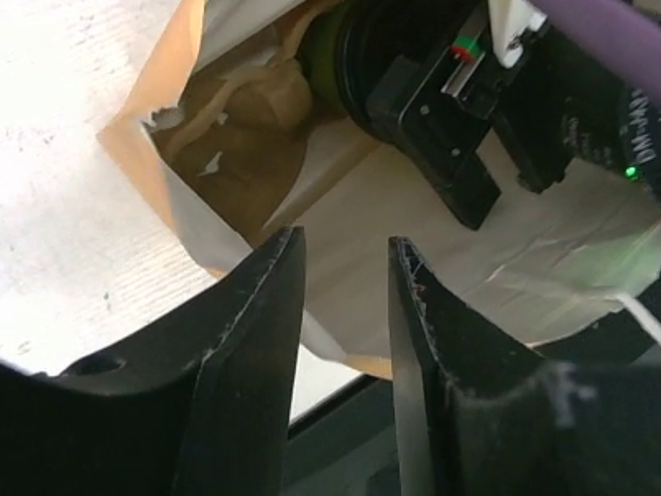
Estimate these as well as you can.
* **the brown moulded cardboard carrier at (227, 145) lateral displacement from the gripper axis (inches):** 3.1 to the left
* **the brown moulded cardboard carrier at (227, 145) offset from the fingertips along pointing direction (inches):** 6.8
